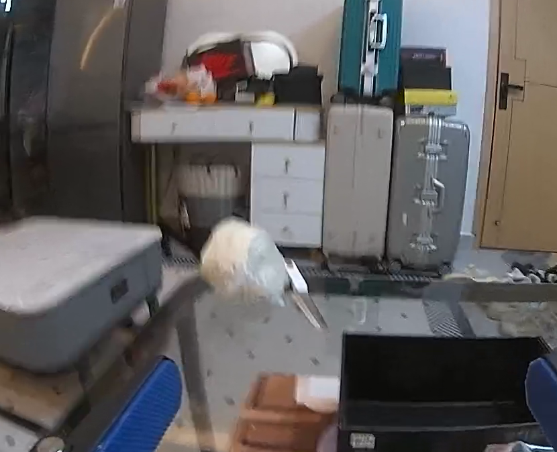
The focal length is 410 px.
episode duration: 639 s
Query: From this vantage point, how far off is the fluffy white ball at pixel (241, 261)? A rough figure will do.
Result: around 51 centimeters
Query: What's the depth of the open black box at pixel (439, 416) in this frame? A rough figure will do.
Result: around 31 centimeters
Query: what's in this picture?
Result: A room seen over a glass table with an open black box and a blurry whitish lump, with a white desk, upright suitcases and a wooden door behind.
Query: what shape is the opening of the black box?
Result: roughly rectangular
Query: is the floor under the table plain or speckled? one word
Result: Speckled
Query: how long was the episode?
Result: 639 s
